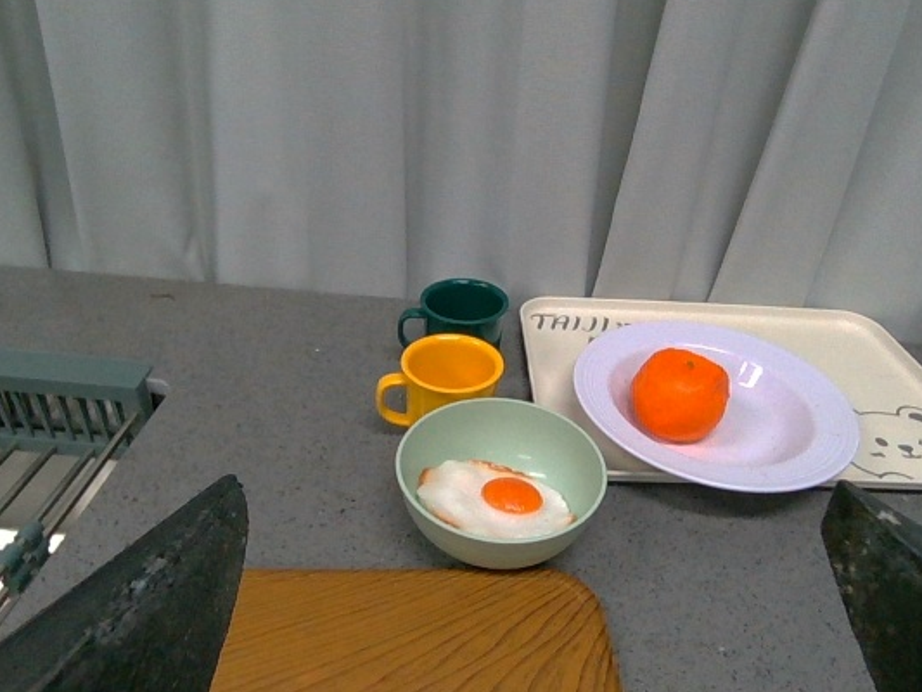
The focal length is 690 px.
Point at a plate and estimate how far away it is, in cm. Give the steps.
Pixel: (784, 435)
Endpoints: (574, 368), (856, 445)
Apparent size = sqrt((856 - 574)^2 + (445 - 368)^2) = 292 px
Real size ≈ 22.3 cm
Depth = focal length * real size / apparent size = 690 * 22.3 / 292 = 52.7 cm
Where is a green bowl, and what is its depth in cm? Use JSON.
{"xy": [519, 435], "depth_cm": 49.5}
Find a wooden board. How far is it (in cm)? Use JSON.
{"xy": [429, 675], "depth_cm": 36.2}
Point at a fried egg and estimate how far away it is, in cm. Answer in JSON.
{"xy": [488, 499], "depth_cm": 45.4}
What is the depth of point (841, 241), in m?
0.687
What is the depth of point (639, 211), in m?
0.662
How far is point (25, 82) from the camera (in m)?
0.662
